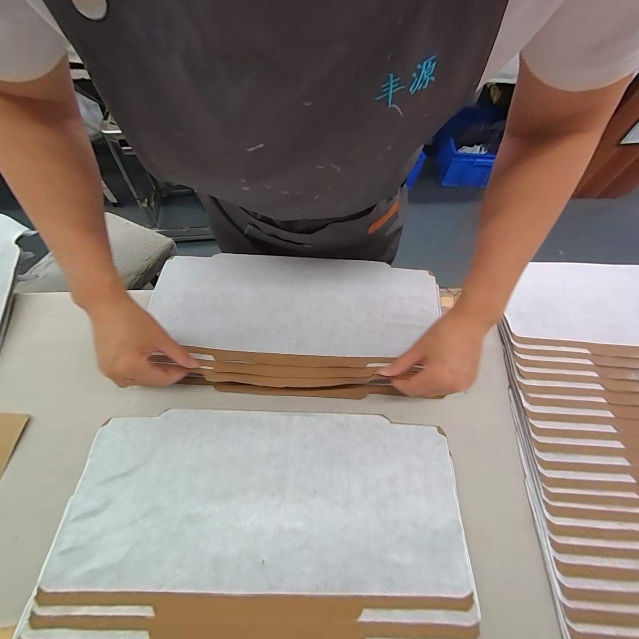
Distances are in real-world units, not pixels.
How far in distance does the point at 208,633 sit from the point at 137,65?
46.8 cm

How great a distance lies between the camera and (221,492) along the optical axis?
32.3 centimetres

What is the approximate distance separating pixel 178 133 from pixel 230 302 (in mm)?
251

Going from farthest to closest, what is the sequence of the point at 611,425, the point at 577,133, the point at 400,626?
the point at 611,425 > the point at 400,626 > the point at 577,133

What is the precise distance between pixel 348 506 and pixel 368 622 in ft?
0.322

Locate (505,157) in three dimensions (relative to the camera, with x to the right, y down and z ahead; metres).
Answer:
(0.191, -0.166, 0.288)

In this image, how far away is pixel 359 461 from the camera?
34.5 centimetres

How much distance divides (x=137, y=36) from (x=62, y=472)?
427 mm

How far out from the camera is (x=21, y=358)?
38.4 centimetres

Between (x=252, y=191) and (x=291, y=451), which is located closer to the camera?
(x=252, y=191)

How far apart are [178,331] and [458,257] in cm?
155.4

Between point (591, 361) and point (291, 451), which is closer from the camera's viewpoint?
point (291, 451)

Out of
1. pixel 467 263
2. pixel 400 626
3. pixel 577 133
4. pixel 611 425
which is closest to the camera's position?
pixel 577 133

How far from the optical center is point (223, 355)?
0.374 m

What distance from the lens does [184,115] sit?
184 millimetres

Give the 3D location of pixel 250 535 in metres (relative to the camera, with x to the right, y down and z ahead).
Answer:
(-0.075, 0.234, 0.304)

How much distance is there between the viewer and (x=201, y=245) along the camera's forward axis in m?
1.484

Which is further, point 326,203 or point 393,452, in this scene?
point 393,452

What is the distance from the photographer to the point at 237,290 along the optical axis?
43.1 centimetres

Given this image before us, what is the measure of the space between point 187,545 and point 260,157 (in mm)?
387

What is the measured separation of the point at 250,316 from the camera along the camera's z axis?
0.412 meters

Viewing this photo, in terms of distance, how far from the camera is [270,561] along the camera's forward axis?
0.295m

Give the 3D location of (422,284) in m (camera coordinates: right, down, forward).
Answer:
(0.165, -0.056, 0.448)
